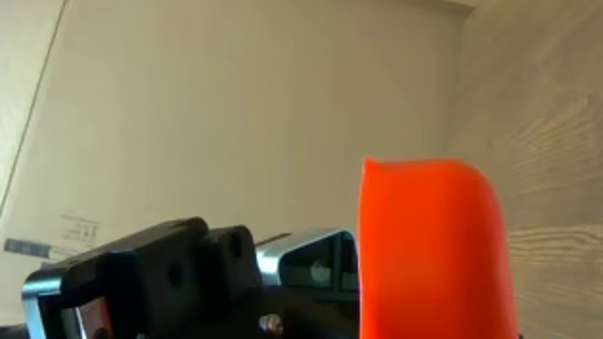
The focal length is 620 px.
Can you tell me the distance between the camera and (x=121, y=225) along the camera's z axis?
95.8cm

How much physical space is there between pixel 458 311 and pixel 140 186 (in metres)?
0.889

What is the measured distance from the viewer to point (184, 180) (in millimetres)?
976

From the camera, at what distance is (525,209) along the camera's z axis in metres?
0.656

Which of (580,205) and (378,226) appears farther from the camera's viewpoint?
(580,205)

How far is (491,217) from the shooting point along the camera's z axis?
131mm

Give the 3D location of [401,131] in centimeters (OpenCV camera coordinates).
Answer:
(16.6, -6.4, 102.1)

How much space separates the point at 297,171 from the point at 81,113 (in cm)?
33.9

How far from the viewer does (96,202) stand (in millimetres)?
956

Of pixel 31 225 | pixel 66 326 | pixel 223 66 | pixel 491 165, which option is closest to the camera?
pixel 66 326

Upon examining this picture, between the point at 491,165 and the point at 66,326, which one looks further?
the point at 491,165

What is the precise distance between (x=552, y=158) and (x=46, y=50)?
0.755 meters

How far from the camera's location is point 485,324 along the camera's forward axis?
4.78 inches

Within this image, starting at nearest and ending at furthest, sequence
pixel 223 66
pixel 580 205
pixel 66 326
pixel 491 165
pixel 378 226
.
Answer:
pixel 378 226
pixel 66 326
pixel 580 205
pixel 491 165
pixel 223 66

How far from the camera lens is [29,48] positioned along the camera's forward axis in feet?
3.193

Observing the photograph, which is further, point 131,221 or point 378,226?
point 131,221

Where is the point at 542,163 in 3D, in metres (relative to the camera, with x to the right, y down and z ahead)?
(0.252, -0.006, 0.630)

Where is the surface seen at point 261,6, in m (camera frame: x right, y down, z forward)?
(-0.063, -0.264, 1.009)

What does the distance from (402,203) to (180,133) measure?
0.881 meters

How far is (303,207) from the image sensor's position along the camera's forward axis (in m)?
0.995

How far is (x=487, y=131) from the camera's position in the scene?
81.9 centimetres

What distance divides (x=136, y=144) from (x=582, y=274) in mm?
681

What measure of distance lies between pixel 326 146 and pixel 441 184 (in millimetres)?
877
